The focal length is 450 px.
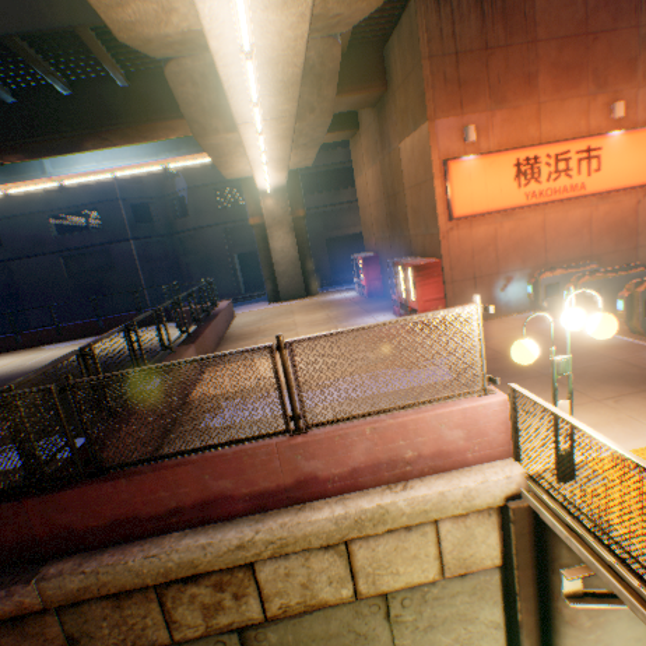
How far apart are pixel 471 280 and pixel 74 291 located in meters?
33.0

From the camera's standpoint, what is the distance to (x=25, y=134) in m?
15.0

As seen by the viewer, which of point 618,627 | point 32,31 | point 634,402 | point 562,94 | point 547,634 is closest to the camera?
point 618,627

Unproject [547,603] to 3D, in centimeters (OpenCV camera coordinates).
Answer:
(290, 363, 543)

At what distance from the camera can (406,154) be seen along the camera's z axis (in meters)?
15.0

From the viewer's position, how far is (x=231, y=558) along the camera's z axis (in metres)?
5.20

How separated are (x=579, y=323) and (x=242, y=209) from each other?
33877mm

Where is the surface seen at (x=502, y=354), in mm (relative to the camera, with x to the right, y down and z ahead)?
(4156, 761, 10178)

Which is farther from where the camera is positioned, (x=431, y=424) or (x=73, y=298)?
(x=73, y=298)

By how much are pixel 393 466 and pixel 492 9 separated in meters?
12.7

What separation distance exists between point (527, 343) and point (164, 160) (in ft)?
64.7

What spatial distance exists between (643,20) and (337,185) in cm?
2584

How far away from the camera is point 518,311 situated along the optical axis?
13872mm

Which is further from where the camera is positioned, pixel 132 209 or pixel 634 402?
pixel 132 209

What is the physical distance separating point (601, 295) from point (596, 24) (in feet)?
24.8

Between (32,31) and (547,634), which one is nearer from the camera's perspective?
(547,634)

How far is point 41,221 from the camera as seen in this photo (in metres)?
35.1

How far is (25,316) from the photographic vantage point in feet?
132

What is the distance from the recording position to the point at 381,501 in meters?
5.31

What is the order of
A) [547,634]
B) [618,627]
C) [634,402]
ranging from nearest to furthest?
[618,627], [547,634], [634,402]

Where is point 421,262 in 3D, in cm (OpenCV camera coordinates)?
(304, -180, 1381)

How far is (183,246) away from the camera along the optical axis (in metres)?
38.6

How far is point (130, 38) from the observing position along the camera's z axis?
301 inches
